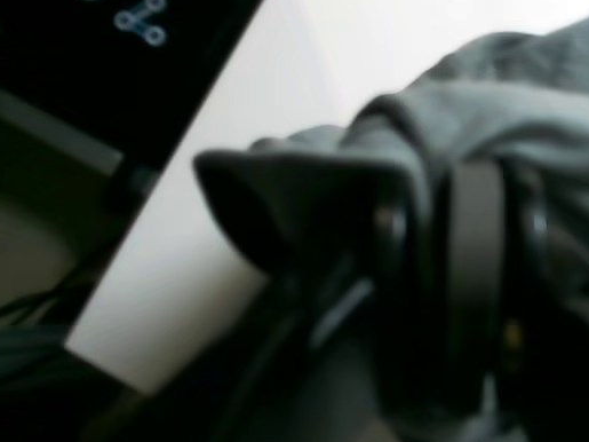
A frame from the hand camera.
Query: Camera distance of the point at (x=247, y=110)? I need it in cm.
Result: 30 centimetres.
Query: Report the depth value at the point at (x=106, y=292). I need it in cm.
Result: 30 centimetres.
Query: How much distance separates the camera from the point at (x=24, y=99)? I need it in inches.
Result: 33 inches.
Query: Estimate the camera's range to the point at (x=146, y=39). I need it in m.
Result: 0.81 metres.
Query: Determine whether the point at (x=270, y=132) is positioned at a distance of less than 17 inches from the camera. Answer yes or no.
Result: Yes.
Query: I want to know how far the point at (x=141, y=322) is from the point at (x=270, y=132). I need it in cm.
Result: 10 centimetres.
